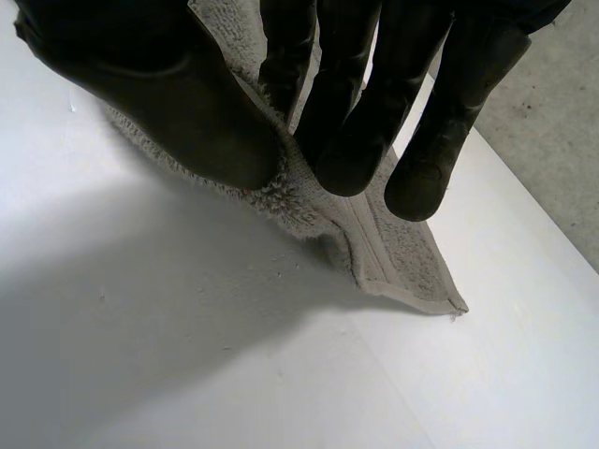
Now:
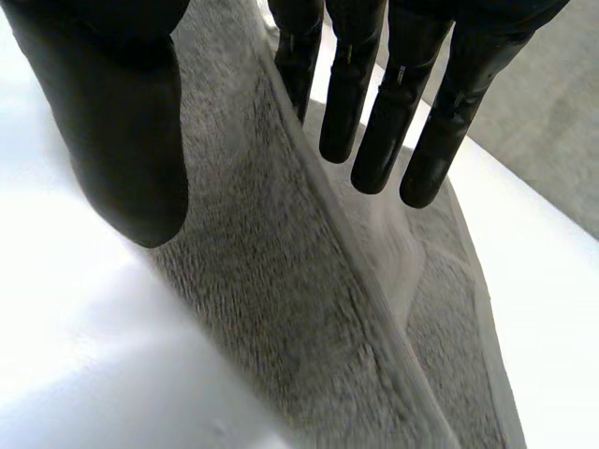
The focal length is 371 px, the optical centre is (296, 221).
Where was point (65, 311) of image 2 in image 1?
out of view
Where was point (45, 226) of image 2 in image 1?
out of view
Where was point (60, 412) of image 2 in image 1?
out of view
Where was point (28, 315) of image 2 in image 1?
out of view
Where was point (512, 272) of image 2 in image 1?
hidden
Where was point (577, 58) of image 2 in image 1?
out of view
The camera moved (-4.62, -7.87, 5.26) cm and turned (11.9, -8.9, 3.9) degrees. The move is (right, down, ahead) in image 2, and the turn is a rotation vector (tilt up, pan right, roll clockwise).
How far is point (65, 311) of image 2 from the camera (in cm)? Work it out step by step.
In image 1: out of view, so can't triangulate
Depth by eye: about 13.1 cm
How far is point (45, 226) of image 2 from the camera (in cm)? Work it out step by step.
In image 1: out of view, so can't triangulate
Depth by eye: about 14.9 cm
